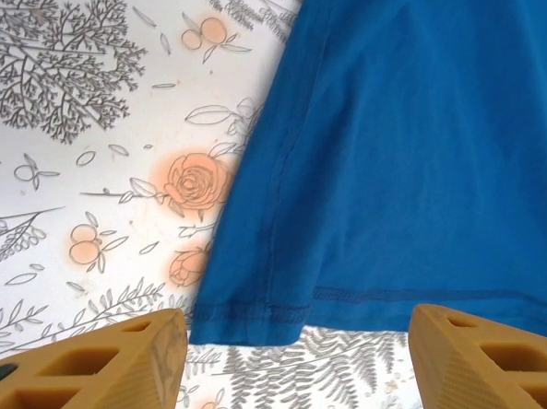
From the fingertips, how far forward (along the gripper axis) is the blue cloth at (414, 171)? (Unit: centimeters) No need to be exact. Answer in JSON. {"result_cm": 14}
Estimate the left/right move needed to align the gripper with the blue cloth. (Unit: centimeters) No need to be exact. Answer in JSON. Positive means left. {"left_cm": -8}
